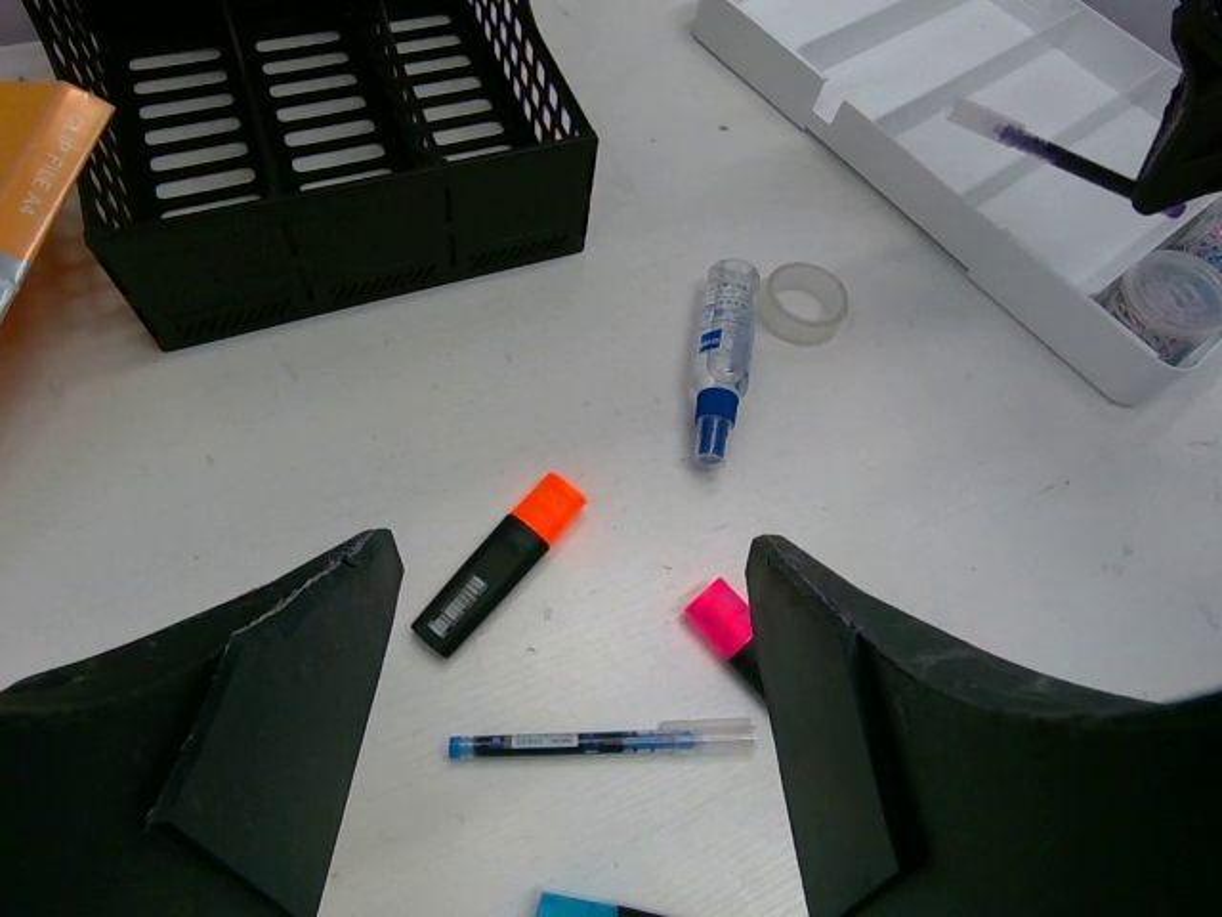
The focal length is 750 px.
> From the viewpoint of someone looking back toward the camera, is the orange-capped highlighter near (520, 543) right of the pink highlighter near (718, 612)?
yes
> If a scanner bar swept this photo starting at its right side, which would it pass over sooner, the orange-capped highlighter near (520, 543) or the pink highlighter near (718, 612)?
the pink highlighter
